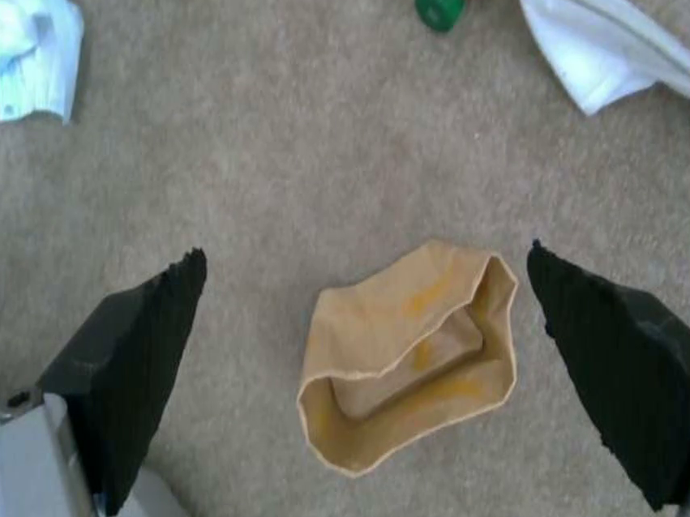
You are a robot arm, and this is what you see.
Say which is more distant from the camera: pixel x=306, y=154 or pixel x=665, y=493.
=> Pixel x=306, y=154
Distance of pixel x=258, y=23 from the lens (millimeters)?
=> 372 mm
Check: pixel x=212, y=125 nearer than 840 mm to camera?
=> Yes
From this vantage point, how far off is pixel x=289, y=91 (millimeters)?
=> 373 mm
